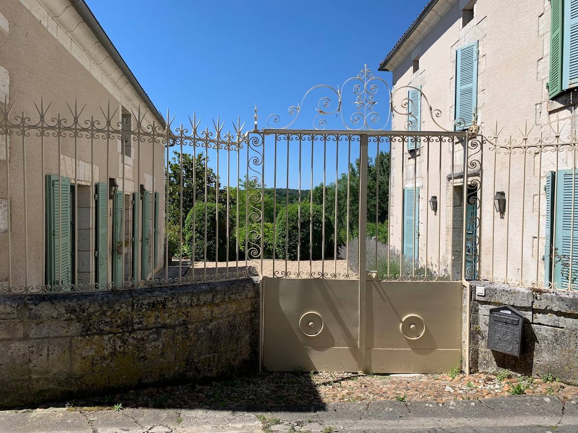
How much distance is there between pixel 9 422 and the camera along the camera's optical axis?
9.57 ft

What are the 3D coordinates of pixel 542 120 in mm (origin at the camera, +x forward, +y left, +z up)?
(5277, -3204, 1216)

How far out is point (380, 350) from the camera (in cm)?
412

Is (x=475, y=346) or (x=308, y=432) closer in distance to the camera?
(x=308, y=432)

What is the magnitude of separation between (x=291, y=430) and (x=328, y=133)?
8.42 ft

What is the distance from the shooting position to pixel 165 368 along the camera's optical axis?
3582mm

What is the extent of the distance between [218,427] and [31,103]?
340cm

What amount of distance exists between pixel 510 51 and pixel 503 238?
267 centimetres

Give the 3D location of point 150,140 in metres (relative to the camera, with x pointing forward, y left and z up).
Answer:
(3.66, 1.22, 0.67)

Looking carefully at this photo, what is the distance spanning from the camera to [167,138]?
11.9ft

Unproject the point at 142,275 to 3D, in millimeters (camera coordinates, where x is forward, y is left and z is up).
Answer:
(8453, 2964, -1196)

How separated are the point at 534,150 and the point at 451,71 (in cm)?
289

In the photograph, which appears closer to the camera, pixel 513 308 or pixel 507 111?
pixel 513 308

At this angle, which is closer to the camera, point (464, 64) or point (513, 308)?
point (513, 308)

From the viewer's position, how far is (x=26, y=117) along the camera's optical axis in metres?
3.72

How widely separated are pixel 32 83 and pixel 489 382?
202 inches

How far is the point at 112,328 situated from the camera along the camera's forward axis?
133 inches

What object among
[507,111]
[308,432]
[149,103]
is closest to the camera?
[308,432]

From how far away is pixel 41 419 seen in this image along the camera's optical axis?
2977 mm

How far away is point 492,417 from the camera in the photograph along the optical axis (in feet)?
10.4

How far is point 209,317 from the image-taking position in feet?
12.3

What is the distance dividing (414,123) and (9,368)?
7910 mm

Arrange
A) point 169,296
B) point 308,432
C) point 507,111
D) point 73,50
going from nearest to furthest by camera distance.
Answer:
1. point 308,432
2. point 169,296
3. point 73,50
4. point 507,111
